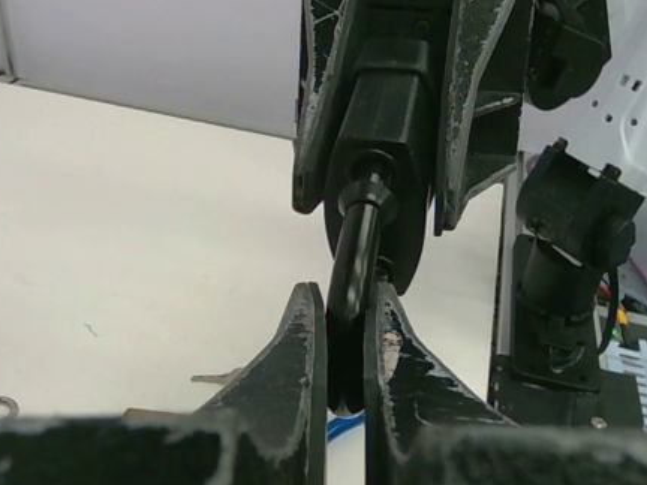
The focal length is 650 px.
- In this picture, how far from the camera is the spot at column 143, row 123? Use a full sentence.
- From the viewpoint of this photo, the spot at column 143, row 123 is 80.0 cm away.
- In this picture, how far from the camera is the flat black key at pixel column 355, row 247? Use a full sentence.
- From the viewpoint of this photo, the flat black key at pixel column 355, row 247 is 13.4 cm away.
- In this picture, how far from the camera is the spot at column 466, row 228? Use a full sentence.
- From the viewpoint of this photo, the spot at column 466, row 228 is 67.1 cm away.
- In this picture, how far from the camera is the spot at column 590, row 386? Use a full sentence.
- From the viewpoint of this photo, the spot at column 590, row 386 is 49.0 cm away.
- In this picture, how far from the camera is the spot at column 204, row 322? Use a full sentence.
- From the viewpoint of this photo, the spot at column 204, row 322 is 52.9 cm away.
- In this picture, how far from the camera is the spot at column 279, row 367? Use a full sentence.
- From the viewpoint of this photo, the spot at column 279, row 367 is 9.6 cm away.
